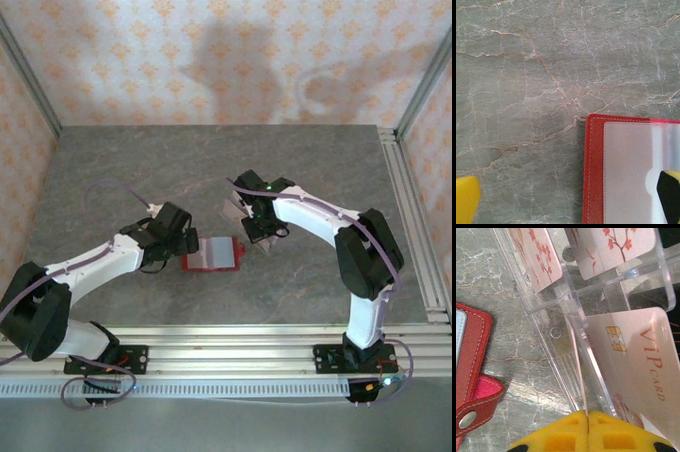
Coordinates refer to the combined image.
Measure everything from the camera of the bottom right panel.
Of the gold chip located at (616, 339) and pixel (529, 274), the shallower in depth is the gold chip located at (616, 339).
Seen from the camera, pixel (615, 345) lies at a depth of 0.087 m.
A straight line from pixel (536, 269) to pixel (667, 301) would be 0.065 m long.
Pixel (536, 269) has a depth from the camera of 0.100 m.
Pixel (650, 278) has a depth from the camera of 0.061 m.
